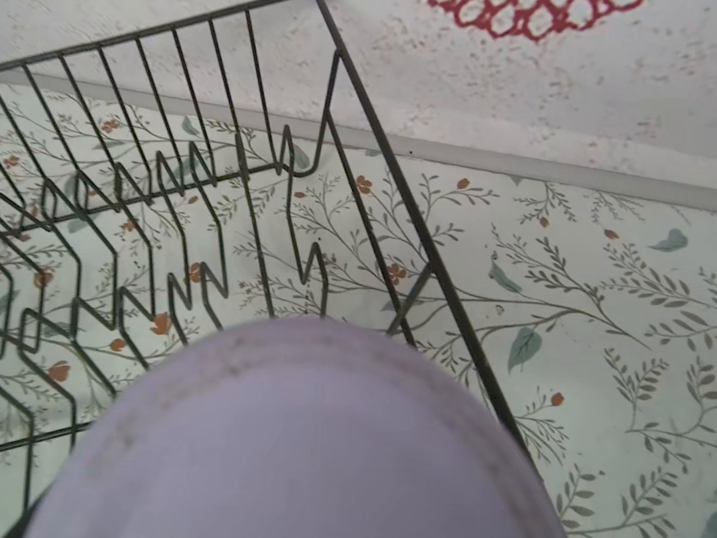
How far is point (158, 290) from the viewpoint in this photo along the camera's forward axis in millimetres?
308

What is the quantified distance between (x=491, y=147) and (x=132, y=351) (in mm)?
326

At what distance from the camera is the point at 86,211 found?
0.30 metres

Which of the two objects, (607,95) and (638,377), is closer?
(638,377)

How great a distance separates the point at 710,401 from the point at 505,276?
0.12m

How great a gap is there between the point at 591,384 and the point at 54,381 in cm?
34.2

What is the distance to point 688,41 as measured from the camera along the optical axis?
31.4cm

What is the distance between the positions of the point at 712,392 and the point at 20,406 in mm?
425

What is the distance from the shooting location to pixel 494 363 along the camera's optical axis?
0.31 meters

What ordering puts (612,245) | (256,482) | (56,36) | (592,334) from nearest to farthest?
1. (256,482)
2. (592,334)
3. (612,245)
4. (56,36)

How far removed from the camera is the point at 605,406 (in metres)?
0.30

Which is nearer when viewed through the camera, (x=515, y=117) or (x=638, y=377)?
(x=638, y=377)

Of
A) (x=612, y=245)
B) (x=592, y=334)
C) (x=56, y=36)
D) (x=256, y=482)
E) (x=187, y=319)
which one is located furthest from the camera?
(x=56, y=36)

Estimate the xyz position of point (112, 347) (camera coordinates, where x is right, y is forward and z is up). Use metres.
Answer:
(-0.170, 0.289, -0.051)

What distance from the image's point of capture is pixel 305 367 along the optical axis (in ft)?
0.17

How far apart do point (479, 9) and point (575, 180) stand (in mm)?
152

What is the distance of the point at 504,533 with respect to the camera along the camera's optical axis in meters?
0.05

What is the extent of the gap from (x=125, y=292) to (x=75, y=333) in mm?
41

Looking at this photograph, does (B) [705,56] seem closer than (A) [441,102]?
Yes

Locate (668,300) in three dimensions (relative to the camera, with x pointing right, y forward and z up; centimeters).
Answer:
(19.7, 33.5, -1.6)

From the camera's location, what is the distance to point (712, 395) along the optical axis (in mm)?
311

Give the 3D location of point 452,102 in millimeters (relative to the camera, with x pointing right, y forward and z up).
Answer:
(76, 381, 132)

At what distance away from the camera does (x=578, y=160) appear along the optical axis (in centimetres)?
40.0
